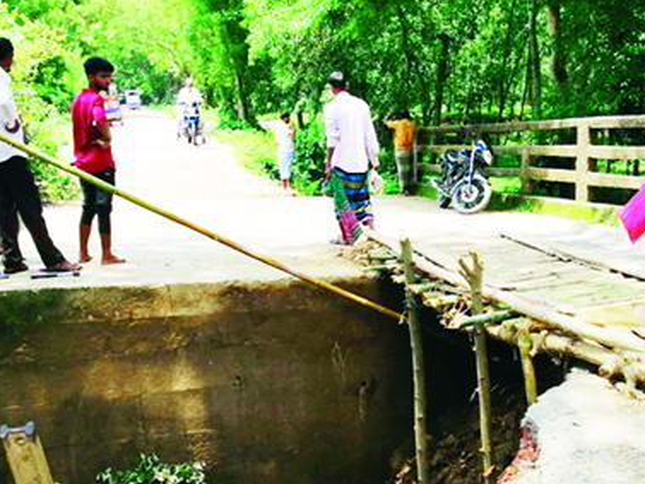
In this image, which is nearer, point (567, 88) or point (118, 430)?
point (118, 430)

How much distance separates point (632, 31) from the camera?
10.6 meters

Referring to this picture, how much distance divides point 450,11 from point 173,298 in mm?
11446

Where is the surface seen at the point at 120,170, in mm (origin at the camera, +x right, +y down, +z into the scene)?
(-5089, -1834, 18786)

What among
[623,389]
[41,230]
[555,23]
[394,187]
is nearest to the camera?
[623,389]

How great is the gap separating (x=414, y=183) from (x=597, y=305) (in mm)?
9699

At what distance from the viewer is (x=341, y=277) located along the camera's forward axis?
5.94 m

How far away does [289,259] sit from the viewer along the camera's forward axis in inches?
257

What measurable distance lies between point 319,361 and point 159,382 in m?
1.30

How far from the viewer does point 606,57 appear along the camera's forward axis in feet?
36.3

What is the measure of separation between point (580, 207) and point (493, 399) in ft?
14.1

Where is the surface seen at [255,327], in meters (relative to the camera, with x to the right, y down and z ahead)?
(-0.53, 0.70, 5.95)

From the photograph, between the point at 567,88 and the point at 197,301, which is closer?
the point at 197,301

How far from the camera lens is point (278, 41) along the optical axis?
54.9 feet

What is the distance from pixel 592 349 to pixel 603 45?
352 inches

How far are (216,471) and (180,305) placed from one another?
4.88ft

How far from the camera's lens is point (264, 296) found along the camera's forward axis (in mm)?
5876

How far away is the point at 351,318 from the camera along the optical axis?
6169 millimetres

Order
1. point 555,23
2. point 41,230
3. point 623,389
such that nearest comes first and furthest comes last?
point 623,389 → point 41,230 → point 555,23

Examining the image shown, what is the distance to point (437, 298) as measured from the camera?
4.85 m

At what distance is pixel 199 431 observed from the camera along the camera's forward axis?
6044 mm

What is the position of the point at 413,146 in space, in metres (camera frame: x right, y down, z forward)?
(1.76, -1.85, 13.72)

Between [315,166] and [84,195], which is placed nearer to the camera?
[84,195]
